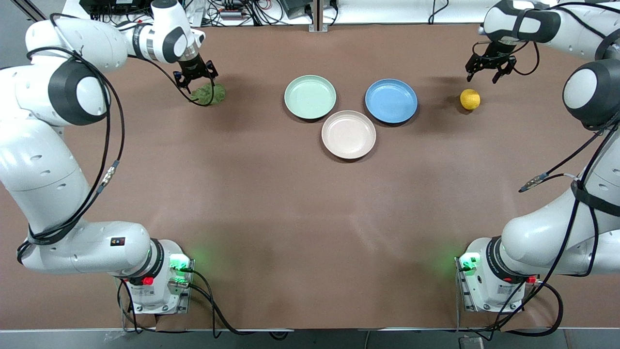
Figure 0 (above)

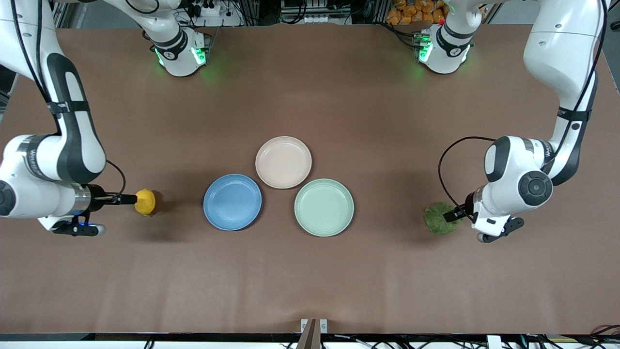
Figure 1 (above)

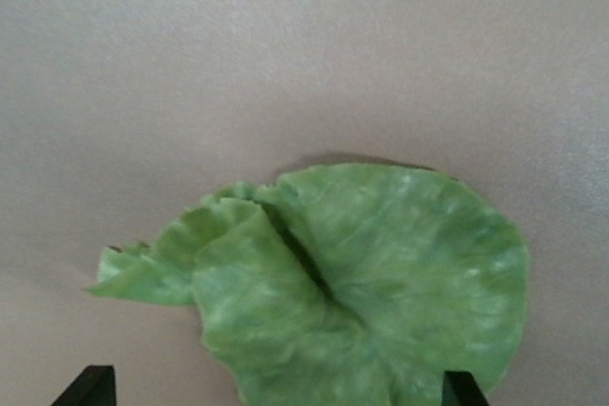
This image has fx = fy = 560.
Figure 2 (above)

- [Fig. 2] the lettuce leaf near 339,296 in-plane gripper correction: Right by 1 inch, then up by 1 inch
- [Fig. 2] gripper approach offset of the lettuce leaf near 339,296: 1 inch
